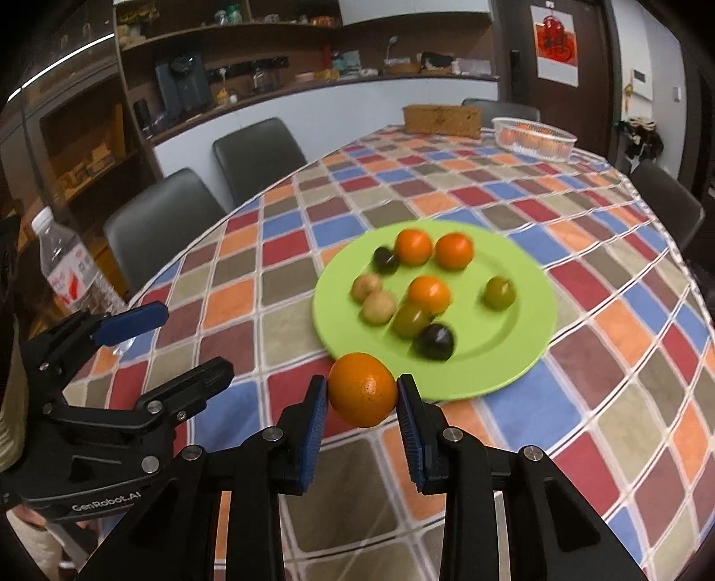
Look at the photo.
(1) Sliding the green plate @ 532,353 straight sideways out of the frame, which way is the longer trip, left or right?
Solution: left
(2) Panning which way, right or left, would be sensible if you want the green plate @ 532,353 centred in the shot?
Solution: right
